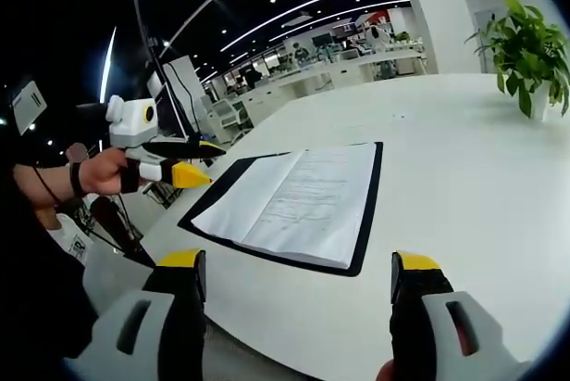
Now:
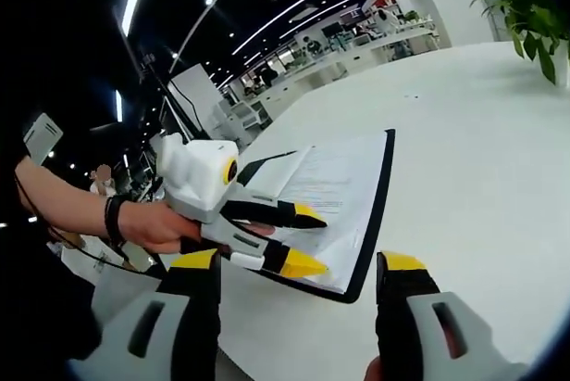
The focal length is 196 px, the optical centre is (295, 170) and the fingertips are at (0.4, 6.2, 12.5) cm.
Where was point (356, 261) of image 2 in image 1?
[355, 245]
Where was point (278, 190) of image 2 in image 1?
[276, 184]
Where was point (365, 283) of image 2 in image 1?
[364, 262]
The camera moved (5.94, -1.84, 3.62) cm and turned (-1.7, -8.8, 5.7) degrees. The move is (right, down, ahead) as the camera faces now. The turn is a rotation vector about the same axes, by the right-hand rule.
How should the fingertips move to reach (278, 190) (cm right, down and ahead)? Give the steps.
Match in image 1: (276, 184)
Lens distortion: small
Without the rotation = (276, 184) rotated by (1.7, 8.8, -5.7) degrees = (307, 178)
Disparity in x = 307 - 278 = 29 px
Pixels from centre = 307 - 295 = 12 px
Depth = (focal length * move right - pixels from centre * move ahead) / disparity = (196 * 5.94 - 12 * 3.62) / 29 = (1164.24 - 43.44) / 29 = 1120.8 / 29 = 38.6 cm
Right of the camera = (x - centre x) * depth / focal length = (278 - 295) * 38.6 / 196 = -3.3 cm
Down from the camera = (y - centre y) * depth / focal length = (190 - 170) * 38.6 / 196 = 3.9 cm
Offset = (right, down, depth) - fingertips = (-3.3, 3.9, 38.6) - (0.4, 6.2, 12.5) = (-3.7, -2.3, 26.1) cm
Between the fingers? no
